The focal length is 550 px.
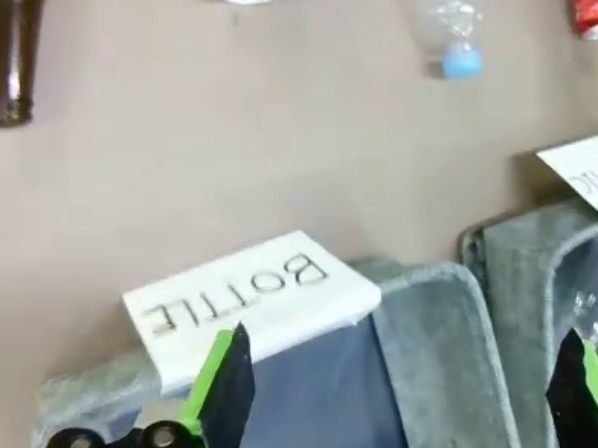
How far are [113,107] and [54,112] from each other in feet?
0.113

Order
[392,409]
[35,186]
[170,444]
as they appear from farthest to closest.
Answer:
[392,409] > [35,186] > [170,444]

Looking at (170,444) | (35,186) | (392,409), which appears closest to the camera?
(170,444)

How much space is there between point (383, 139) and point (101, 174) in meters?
0.185

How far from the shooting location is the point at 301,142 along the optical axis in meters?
0.342

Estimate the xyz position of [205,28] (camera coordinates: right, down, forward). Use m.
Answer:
(-0.059, -0.119, 0.320)

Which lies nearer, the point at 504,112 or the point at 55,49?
the point at 55,49

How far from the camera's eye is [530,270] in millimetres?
328

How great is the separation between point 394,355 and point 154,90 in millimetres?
240

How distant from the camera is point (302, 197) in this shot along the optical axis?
1.122 ft

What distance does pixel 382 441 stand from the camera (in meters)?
0.395

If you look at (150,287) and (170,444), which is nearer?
(170,444)

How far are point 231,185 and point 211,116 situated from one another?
0.042m

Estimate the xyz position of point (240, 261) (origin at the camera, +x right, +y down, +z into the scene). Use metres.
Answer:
(-0.034, 0.021, 0.317)

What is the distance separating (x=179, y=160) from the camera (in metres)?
0.313

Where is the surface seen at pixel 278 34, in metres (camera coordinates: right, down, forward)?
(-0.015, -0.120, 0.337)

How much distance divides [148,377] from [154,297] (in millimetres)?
61

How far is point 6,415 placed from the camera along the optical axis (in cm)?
27.3

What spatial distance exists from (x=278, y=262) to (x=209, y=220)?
4.8cm

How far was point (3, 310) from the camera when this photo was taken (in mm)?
273

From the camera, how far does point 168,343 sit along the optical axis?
261 millimetres

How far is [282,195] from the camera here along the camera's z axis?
13.27 inches

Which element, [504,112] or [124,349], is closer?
[124,349]
